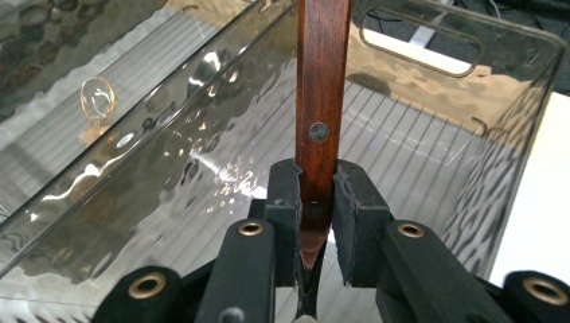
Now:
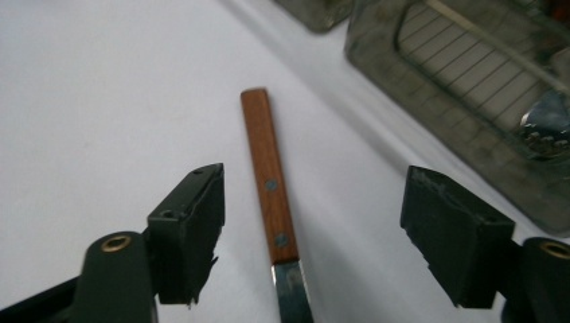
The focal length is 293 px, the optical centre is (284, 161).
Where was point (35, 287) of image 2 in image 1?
out of view
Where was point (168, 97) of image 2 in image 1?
out of view
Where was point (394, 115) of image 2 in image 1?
out of view
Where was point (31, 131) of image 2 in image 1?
out of view
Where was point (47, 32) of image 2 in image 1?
out of view
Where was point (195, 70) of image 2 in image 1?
out of view
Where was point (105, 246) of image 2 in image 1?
on the gripper
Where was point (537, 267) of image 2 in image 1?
on the gripper
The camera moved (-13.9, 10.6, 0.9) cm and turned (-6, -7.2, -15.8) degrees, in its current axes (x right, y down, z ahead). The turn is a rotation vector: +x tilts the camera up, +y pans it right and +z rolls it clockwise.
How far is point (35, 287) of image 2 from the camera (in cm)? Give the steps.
In image 1: out of view, so can't triangulate
Depth by eye ~ 13.8 cm
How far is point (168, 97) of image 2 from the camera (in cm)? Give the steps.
In image 1: out of view, so can't triangulate
Depth by eye ~ 18.1 cm
